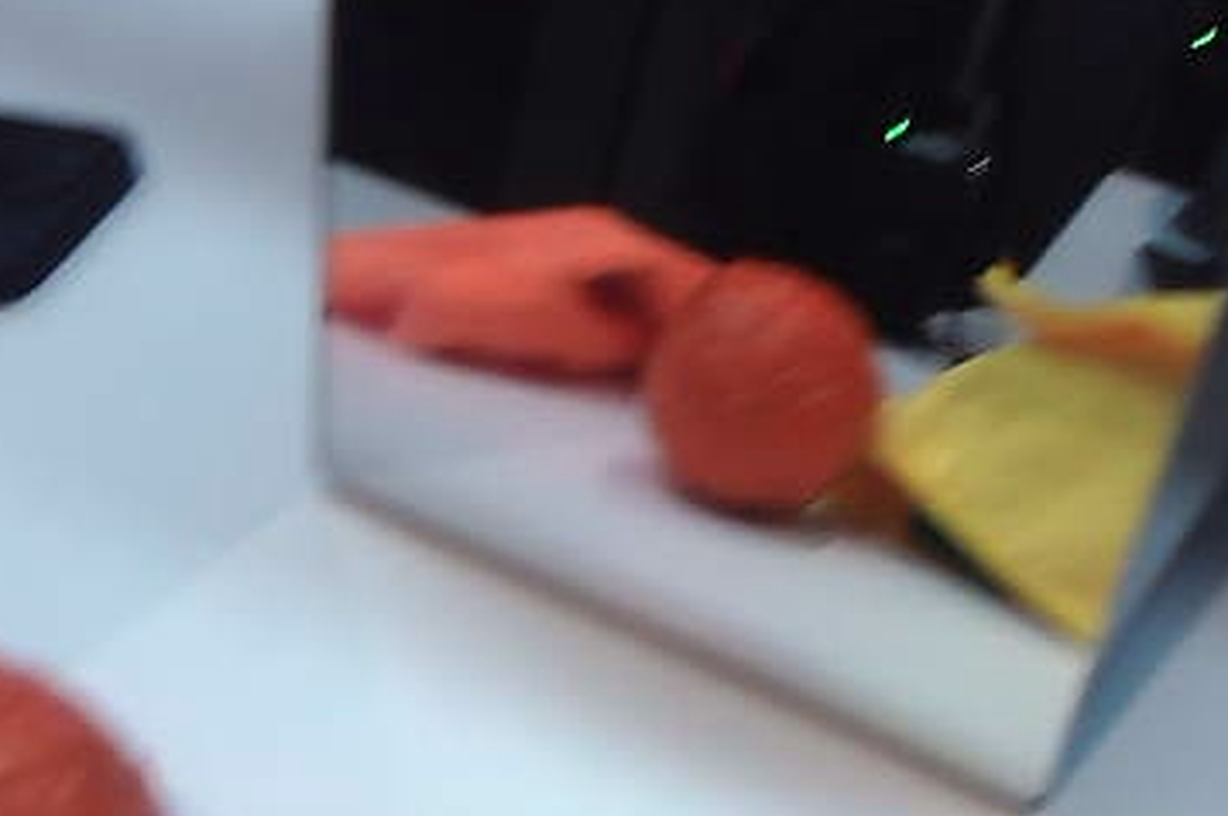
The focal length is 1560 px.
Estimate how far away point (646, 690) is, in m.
0.344
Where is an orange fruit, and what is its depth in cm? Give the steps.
Pixel: (766, 392)
Opposite edges: (735, 509), (787, 268)
Apparent size = sqrt((787 - 735)^2 + (509 - 268)^2) = 247 px
Physical size: about 5.3 cm
Distance from the camera = focal length * physical size / apparent size = 1560 * 5.3 / 247 = 33.5 cm
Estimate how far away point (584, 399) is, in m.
0.338
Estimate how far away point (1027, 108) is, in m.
0.268
